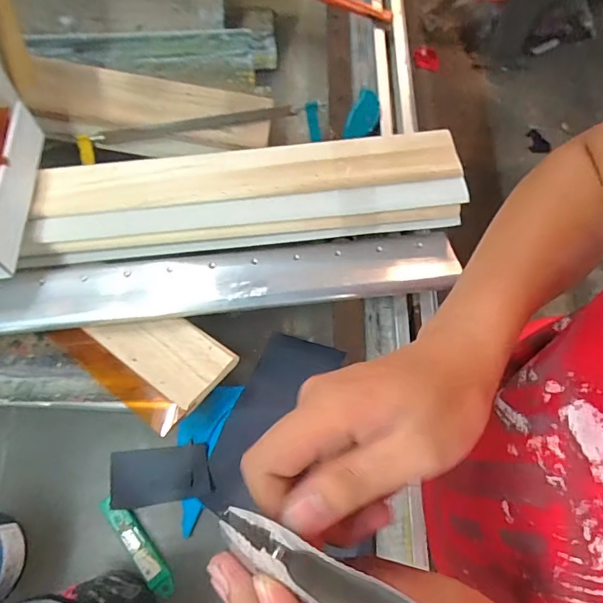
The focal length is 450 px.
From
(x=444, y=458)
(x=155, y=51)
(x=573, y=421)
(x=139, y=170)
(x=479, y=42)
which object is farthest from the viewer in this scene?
(x=479, y=42)

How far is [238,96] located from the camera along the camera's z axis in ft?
2.20

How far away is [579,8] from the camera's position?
5.434 ft

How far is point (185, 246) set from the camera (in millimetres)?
586

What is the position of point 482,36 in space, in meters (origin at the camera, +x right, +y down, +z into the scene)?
(0.687, -1.005, 1.716)

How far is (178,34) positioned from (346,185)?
1.207 feet

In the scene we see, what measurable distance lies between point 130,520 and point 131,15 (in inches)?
27.94

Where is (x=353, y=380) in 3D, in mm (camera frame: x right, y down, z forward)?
(23, 35, 202)

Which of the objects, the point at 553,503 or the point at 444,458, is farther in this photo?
the point at 553,503

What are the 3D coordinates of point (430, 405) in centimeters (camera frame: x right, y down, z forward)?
(5.6, 4.5, 19.7)

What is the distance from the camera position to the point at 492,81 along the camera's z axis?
1.71 meters

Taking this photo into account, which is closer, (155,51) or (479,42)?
(155,51)

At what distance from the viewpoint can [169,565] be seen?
1.647ft

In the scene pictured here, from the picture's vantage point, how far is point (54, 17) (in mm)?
682

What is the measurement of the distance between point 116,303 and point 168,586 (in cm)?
32.1

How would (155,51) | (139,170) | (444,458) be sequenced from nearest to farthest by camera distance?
(444,458)
(139,170)
(155,51)

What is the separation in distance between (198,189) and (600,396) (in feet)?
1.58

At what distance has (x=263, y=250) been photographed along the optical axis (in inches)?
23.19

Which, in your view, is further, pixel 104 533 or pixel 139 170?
pixel 139 170

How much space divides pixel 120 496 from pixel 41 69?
56.5cm

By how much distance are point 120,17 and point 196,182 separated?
0.34 meters

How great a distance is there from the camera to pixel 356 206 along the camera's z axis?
55.5 centimetres

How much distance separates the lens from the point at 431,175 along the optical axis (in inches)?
22.25
